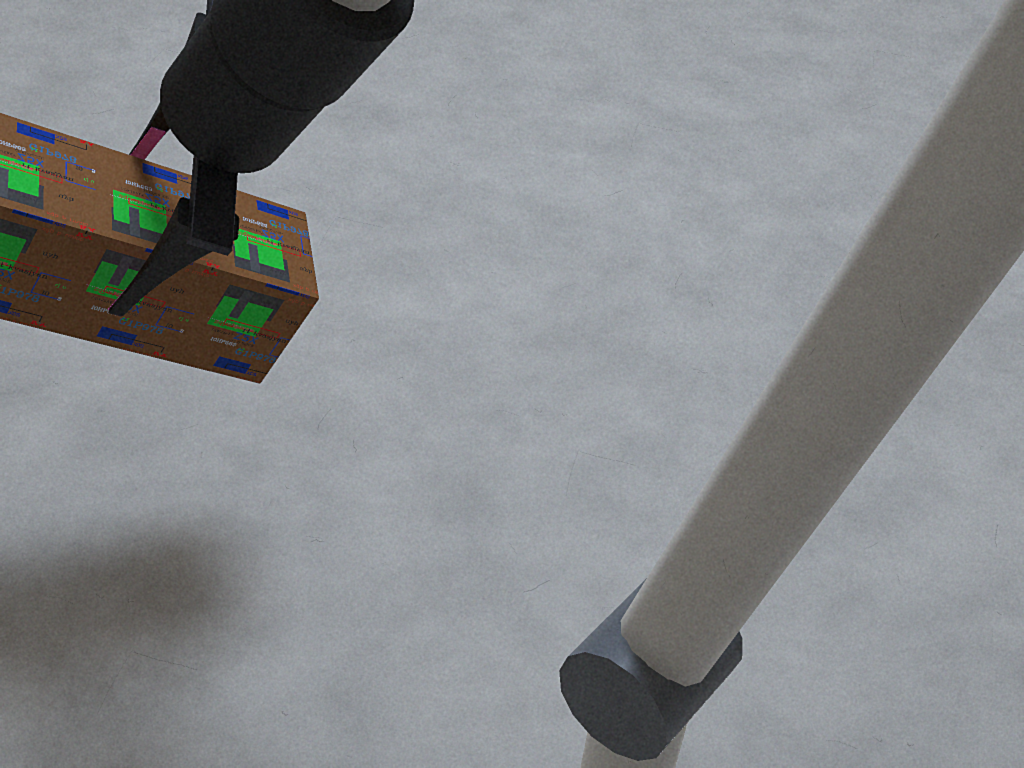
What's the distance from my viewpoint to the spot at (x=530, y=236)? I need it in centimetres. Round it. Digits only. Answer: 116
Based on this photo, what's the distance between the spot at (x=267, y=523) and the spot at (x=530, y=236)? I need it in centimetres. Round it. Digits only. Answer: 39
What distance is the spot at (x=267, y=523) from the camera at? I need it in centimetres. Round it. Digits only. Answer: 89
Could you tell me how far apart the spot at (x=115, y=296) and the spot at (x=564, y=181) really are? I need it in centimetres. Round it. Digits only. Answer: 60
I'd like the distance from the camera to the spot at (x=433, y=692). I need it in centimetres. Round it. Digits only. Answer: 80
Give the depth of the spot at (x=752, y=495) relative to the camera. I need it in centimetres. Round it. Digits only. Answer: 49
